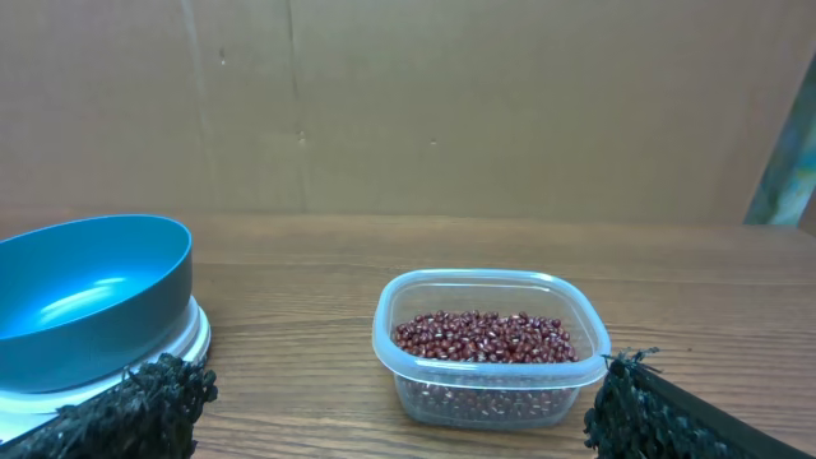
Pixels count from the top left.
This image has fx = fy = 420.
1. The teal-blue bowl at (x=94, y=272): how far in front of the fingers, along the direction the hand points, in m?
0.25 m
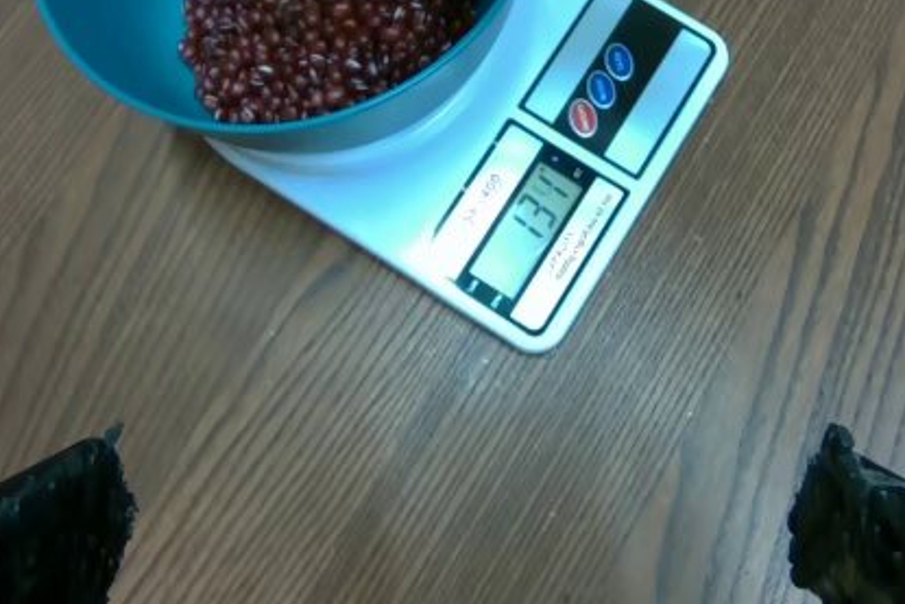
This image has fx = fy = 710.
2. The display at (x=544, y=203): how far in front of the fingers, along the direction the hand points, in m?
0.18 m
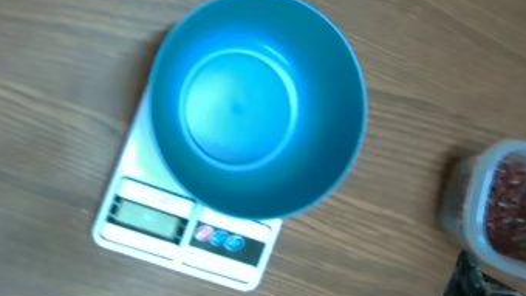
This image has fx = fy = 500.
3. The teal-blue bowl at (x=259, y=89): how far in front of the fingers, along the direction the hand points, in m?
0.33 m
